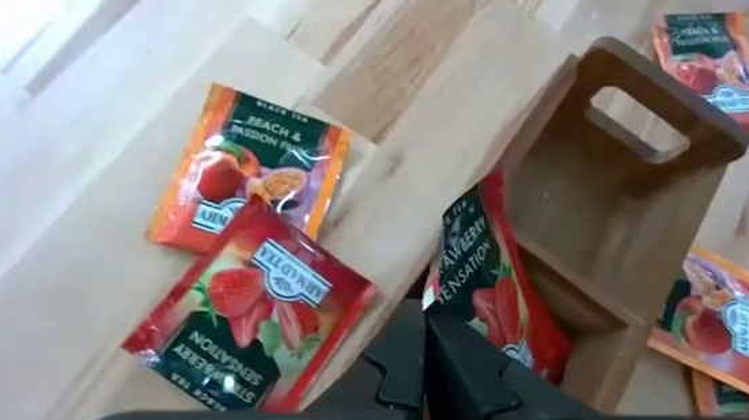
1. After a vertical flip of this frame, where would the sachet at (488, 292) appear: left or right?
right
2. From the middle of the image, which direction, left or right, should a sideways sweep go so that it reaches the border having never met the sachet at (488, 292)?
left
